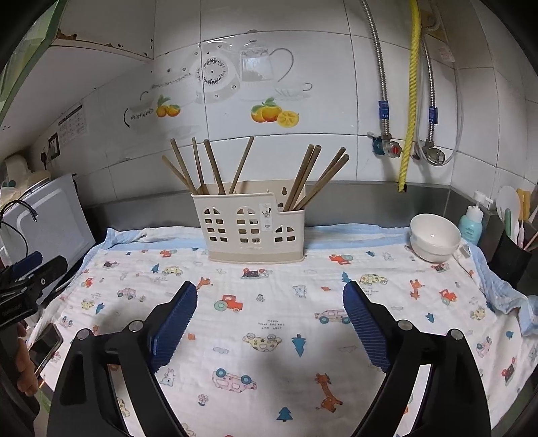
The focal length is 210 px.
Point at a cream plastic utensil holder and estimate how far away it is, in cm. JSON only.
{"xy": [245, 226], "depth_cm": 35.1}
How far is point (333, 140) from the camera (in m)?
0.40
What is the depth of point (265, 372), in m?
0.20
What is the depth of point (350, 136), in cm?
39.6
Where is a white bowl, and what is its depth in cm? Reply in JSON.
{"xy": [436, 237], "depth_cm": 35.6}
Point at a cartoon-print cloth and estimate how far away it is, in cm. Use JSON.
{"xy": [269, 357], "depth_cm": 22.2}
